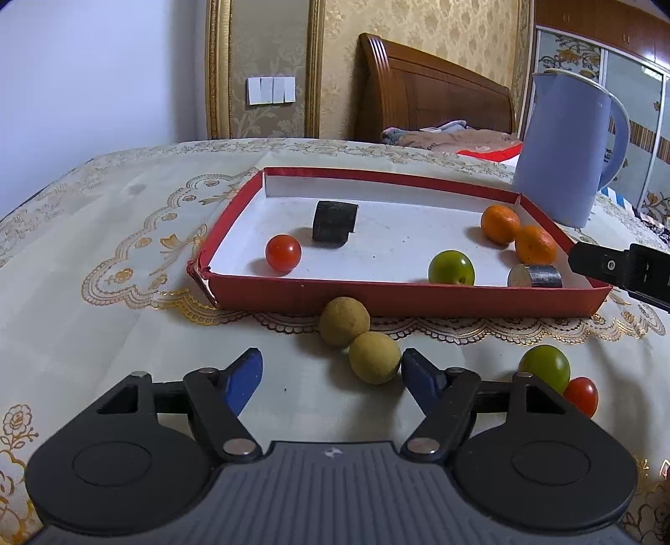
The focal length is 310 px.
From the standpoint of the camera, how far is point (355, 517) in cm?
4.1

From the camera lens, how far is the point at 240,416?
137 millimetres

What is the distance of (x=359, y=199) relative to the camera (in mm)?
339

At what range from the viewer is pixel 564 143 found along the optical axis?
32.4cm

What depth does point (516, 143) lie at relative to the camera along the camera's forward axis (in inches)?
59.73

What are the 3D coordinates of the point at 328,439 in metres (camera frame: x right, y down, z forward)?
(-0.002, 0.074, 0.131)

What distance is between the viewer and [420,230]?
29.6 cm

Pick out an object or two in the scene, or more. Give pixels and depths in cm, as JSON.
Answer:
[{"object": "green fruit", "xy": [545, 366], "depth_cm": 13.6}, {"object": "red tray", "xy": [402, 296], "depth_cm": 18.0}, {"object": "tan fruit", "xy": [374, 357], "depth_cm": 15.0}, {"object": "table", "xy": [126, 302], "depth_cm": 19.3}]

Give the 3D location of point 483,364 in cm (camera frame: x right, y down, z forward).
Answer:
(9.2, 5.2, 17.0)

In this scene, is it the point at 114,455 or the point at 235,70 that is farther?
the point at 235,70

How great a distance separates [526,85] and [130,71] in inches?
125.49

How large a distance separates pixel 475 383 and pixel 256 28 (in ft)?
3.341

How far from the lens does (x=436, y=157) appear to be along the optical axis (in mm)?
566

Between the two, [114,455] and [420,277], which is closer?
[114,455]

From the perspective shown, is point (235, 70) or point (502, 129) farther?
point (502, 129)

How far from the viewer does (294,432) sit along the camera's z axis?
0.133m

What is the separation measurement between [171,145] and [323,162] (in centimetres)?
37.8

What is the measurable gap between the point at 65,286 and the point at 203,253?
0.148 meters
